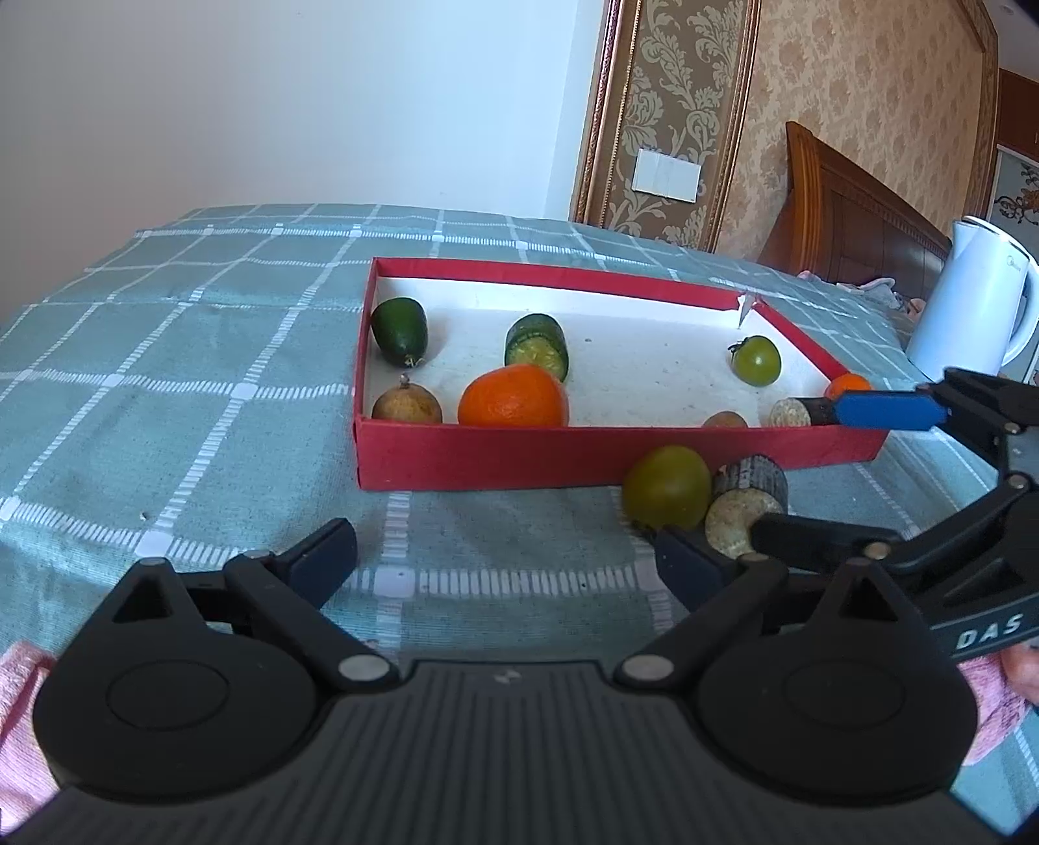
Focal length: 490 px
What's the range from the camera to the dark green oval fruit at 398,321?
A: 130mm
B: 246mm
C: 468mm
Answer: B
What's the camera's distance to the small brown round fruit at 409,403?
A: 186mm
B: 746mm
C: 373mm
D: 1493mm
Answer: A
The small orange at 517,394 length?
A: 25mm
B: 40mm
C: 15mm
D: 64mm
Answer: B
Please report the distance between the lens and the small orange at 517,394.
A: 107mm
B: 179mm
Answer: B
